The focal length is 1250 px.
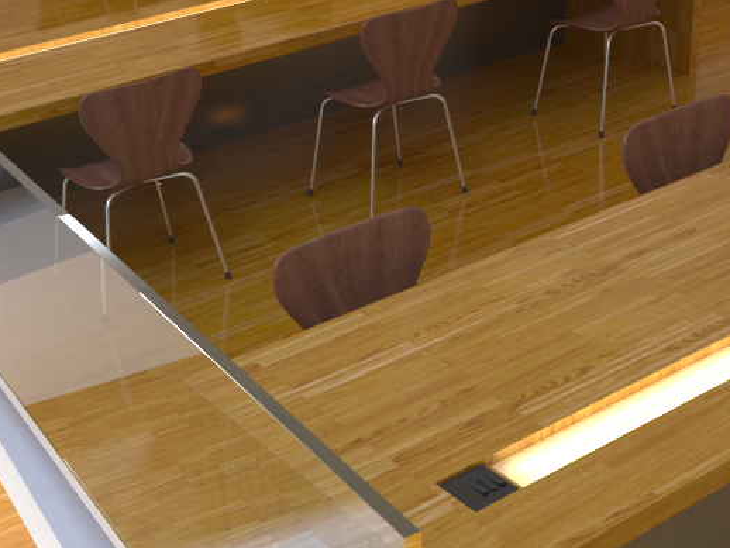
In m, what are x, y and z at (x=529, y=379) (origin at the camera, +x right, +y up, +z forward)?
(0.28, -0.18, 2.14)

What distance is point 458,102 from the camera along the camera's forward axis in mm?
5238

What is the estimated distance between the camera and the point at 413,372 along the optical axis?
7.16ft

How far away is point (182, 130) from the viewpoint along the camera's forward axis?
3.63 metres

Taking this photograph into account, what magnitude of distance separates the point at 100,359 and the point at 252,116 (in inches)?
103

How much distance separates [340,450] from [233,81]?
10.1ft

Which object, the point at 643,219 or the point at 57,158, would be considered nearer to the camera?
the point at 643,219

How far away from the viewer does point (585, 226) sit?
268 cm

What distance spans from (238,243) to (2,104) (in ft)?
2.97

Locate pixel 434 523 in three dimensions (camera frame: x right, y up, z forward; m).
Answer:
(0.10, -0.36, 1.81)

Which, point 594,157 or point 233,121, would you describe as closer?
point 594,157

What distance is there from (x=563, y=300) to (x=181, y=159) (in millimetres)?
1697

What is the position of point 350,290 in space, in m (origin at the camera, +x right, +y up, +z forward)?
(-0.03, -0.03, 2.56)

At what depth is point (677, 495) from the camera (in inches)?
73.4

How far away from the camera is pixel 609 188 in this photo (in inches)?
172

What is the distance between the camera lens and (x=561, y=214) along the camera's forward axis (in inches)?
165

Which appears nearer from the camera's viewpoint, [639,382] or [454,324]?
[639,382]

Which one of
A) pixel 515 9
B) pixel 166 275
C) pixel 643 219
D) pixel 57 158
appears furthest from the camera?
pixel 515 9

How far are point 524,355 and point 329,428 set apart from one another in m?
0.40

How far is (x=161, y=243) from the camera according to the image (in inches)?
163

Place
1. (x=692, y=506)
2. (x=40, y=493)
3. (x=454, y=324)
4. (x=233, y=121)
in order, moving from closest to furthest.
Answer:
(x=692, y=506) < (x=454, y=324) < (x=40, y=493) < (x=233, y=121)

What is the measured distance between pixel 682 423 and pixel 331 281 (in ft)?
2.61

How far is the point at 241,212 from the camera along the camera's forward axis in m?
4.34
